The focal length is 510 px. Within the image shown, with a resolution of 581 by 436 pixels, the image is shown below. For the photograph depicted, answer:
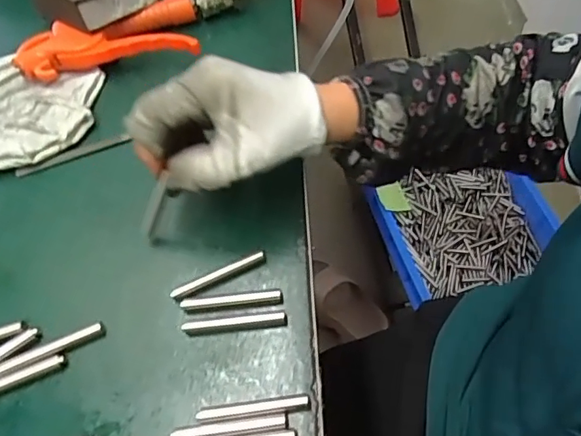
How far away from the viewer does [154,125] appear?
0.28m

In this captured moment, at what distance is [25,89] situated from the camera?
41.1cm

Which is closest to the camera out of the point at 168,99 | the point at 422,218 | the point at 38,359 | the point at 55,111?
the point at 168,99

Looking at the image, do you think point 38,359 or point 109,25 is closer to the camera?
point 38,359

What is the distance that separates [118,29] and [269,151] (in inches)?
8.61

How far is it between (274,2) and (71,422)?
0.36 meters

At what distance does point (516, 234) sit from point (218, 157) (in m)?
0.88

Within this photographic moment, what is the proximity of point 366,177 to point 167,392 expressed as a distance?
184 millimetres

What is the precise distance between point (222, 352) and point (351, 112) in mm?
160

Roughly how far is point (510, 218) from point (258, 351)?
847mm

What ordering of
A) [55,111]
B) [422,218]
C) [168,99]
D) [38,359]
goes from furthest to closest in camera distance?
[422,218], [55,111], [38,359], [168,99]

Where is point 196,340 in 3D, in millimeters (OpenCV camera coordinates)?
(-52, 69, 307)

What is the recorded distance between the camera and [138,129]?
0.915ft

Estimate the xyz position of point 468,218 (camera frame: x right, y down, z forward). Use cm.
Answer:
(36.9, 0.0, 100.5)

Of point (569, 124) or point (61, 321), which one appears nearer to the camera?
point (569, 124)

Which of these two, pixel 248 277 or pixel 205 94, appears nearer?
pixel 205 94

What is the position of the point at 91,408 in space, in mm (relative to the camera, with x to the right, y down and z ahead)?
(-104, 101, 296)

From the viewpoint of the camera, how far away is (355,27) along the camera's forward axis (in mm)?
1168

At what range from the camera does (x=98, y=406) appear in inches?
11.66

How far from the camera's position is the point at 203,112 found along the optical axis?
0.913 ft

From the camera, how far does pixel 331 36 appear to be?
67.3 centimetres

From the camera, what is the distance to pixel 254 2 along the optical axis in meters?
0.46

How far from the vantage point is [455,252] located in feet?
3.26
